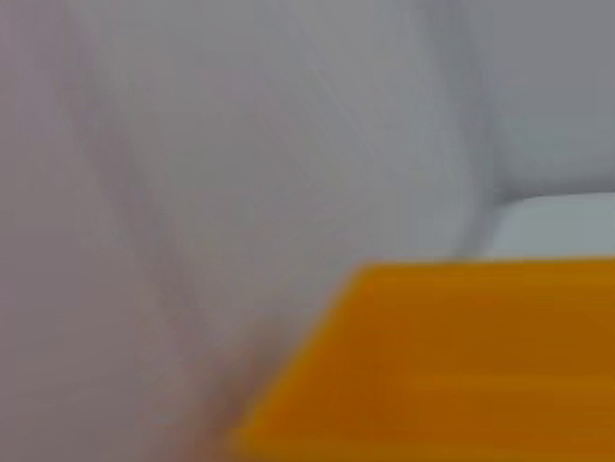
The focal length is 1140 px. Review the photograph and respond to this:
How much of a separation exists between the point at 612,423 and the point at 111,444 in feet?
0.713

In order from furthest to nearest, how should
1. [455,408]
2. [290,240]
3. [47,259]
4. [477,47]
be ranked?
1. [477,47]
2. [290,240]
3. [455,408]
4. [47,259]

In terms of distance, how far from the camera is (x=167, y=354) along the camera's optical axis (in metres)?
0.523

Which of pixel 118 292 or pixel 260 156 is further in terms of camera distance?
pixel 260 156

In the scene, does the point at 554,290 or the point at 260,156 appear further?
the point at 260,156

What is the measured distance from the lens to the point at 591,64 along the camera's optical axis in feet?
2.590

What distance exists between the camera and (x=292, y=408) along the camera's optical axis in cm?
49.2

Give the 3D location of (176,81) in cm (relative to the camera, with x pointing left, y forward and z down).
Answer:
(6.3, 55.0, -7.2)

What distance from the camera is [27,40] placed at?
45.9cm

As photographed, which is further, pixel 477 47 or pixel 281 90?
pixel 477 47

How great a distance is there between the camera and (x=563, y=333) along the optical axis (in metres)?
0.502

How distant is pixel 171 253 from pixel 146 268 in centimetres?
2.0

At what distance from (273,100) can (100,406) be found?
0.728 feet

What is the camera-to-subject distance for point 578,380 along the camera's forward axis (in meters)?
0.510

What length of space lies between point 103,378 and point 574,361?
0.671 feet

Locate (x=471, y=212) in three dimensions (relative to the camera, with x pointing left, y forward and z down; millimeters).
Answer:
(-125, 861, -14)

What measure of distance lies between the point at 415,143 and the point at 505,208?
0.092 meters

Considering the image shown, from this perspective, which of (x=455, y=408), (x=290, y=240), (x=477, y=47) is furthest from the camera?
(x=477, y=47)

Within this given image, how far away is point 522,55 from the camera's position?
0.805 metres

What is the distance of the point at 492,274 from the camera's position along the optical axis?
0.507 metres

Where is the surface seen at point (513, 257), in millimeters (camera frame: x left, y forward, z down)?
(-140, 771, 18)

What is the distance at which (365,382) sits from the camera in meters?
0.537

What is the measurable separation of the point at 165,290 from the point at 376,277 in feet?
0.319
